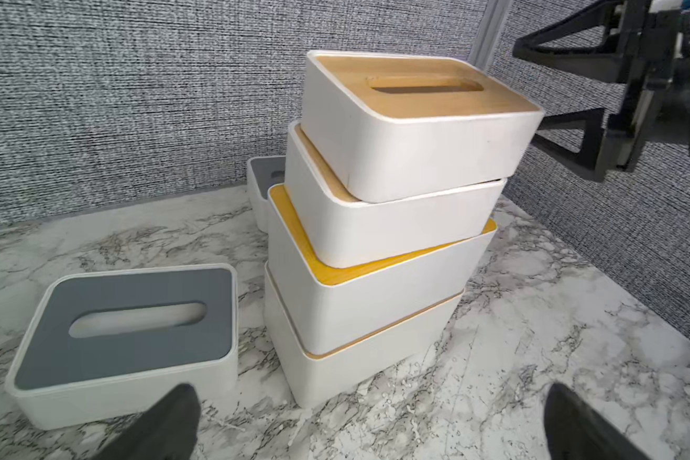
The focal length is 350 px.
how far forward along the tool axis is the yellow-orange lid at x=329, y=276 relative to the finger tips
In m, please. 0.151 metres ahead.
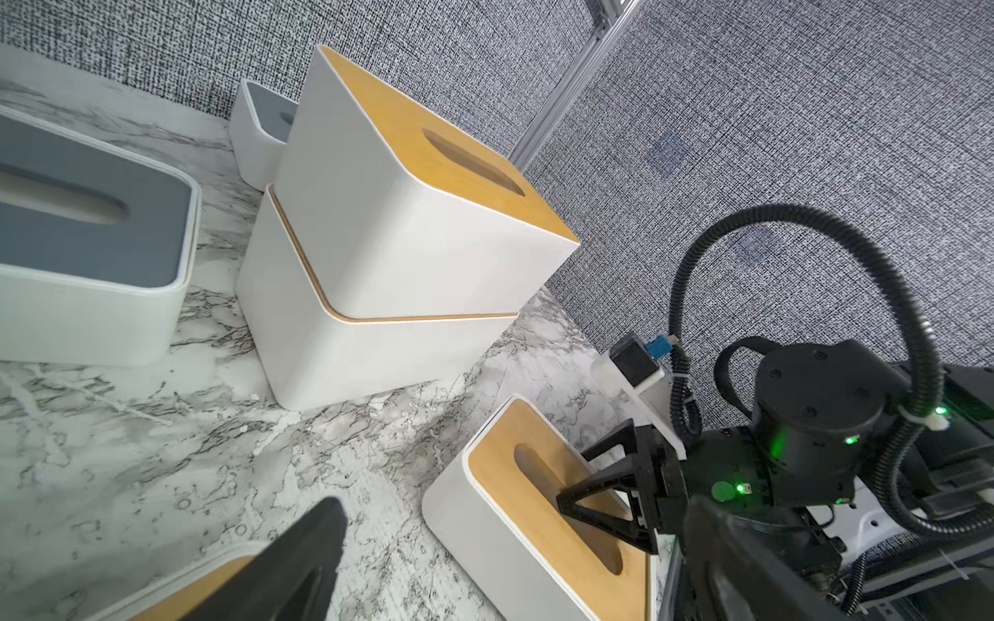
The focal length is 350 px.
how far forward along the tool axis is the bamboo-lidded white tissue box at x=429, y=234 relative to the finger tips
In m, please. 0.129 metres ahead.
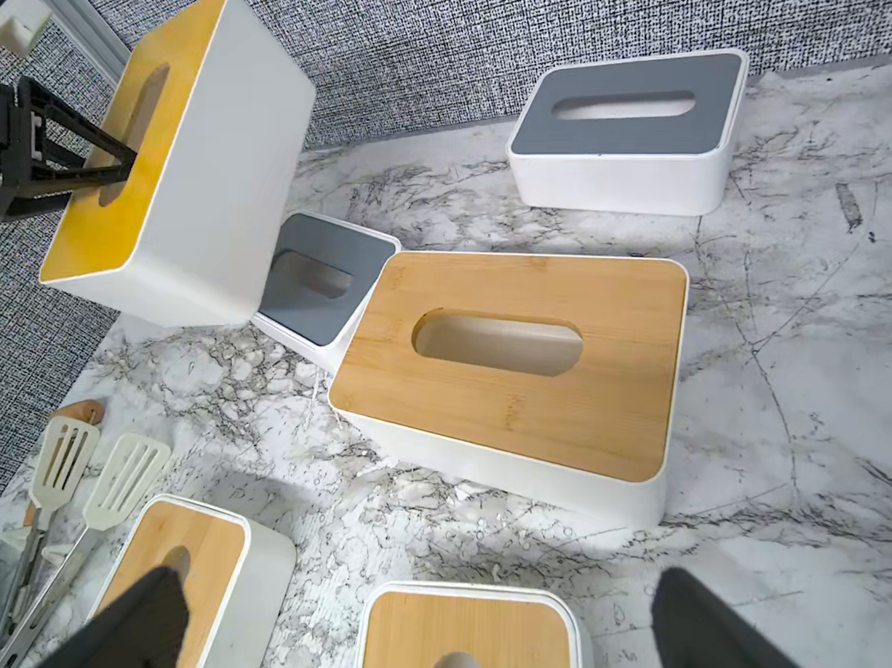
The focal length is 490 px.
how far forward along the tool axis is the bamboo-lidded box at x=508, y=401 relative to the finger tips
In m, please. 0.172 metres ahead.
